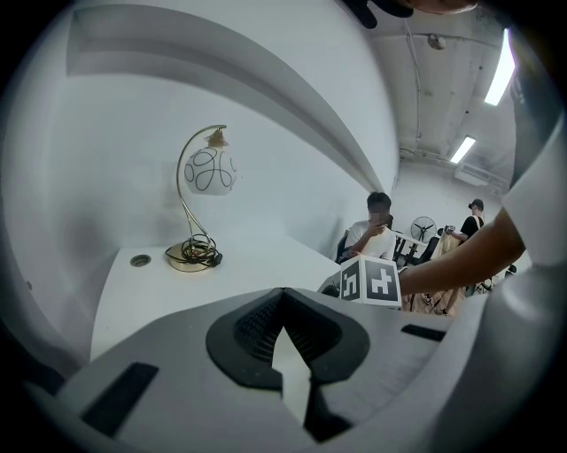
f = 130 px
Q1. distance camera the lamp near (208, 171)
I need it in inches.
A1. 10.4 inches

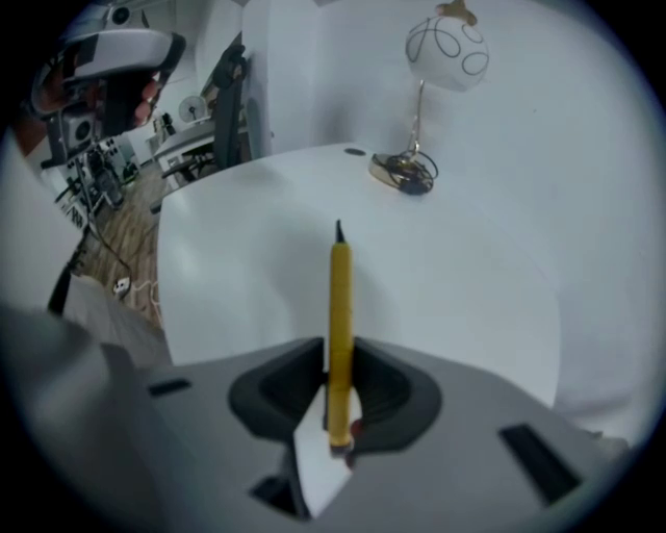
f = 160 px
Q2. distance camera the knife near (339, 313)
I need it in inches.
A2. 3.7 inches

